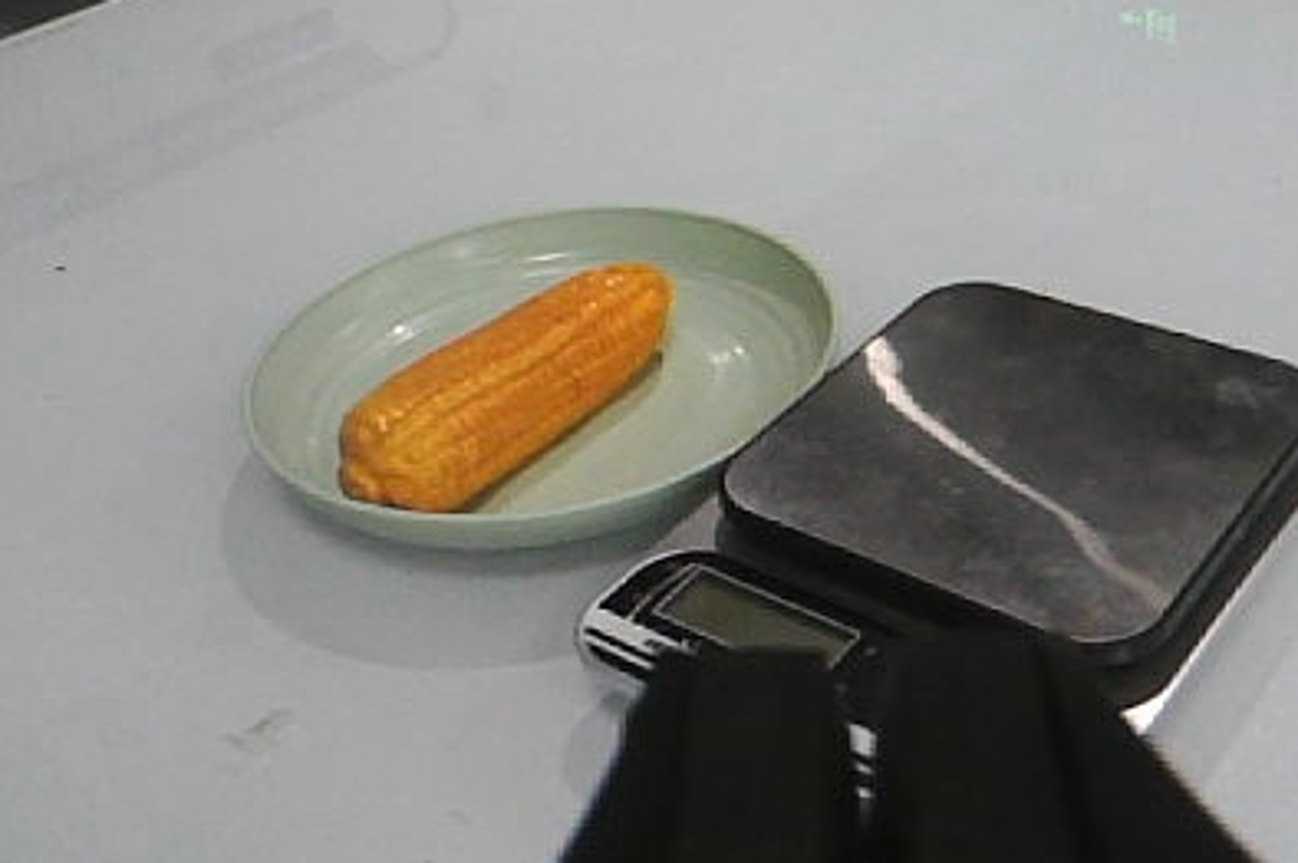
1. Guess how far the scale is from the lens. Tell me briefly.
The distance between the lens and the scale is 0.459 m.
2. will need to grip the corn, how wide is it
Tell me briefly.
The real width of the corn is roughly 0.044 m.
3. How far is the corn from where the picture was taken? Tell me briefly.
The corn has a depth from the camera of 0.506 m.
